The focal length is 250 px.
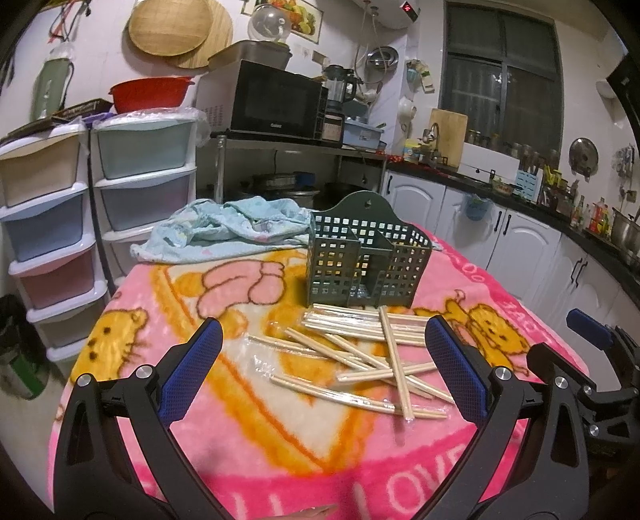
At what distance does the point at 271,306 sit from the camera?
0.34 m

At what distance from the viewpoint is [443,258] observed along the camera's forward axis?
23.02 inches

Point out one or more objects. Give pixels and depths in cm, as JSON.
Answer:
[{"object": "crumpled pale blue cloth", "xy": [224, 228], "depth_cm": 48.5}]

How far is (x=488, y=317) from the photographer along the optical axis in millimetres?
375

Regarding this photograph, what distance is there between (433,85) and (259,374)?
2.32 m

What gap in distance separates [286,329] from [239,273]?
0.16 m

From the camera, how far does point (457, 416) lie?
0.642ft

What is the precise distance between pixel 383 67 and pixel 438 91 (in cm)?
54.6

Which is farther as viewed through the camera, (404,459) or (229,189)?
(229,189)

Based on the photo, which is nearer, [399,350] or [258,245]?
[399,350]

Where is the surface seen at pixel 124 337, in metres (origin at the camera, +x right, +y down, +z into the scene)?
(-0.246, 0.104, 0.226)

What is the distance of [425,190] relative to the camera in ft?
4.68

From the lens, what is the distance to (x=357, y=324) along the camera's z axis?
1.055 ft

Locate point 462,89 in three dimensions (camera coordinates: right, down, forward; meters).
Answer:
(1.281, -1.491, 1.572)

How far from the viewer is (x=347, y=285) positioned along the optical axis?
1.150ft

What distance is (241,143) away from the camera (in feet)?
2.31

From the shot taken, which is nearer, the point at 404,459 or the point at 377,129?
the point at 404,459

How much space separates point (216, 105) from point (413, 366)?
0.92 meters
